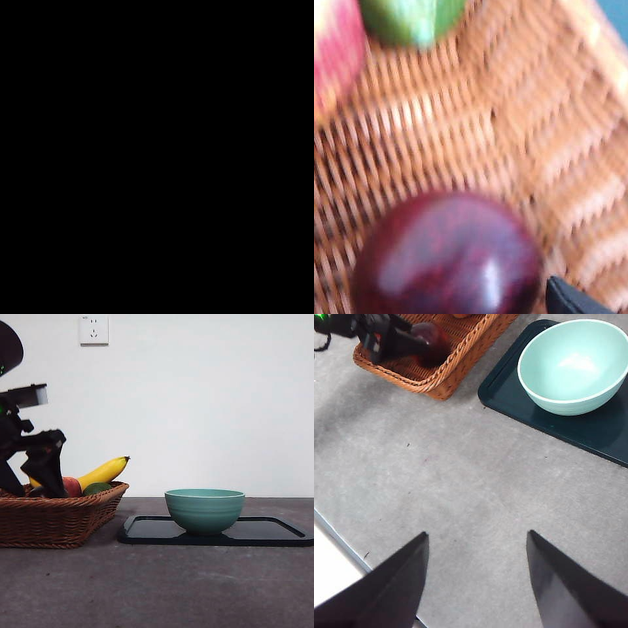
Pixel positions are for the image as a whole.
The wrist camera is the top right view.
Operator: Approach-axis distance from fingertips to the wicker basket at (607, 181), please.
1: 4.2 cm
2: 8.6 cm
3: 17.8 cm
Robot: 1: 4.2 cm
Operator: Would the gripper have to move left or right to meet the wicker basket at (607, 181)?
1: right
2: left
Robot: 1: right
Operator: How far to the side of the end effector does the small green fruit at (411, 1) lie? In cm, please.
Robot: Left 0.9 cm.
